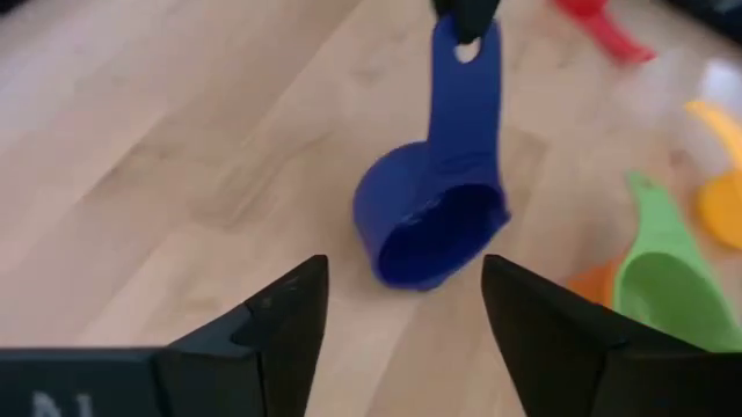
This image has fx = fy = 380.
Query: How should I move, left or right, to get my gripper in line with the blue cup near <446, 210>?
Result: Right
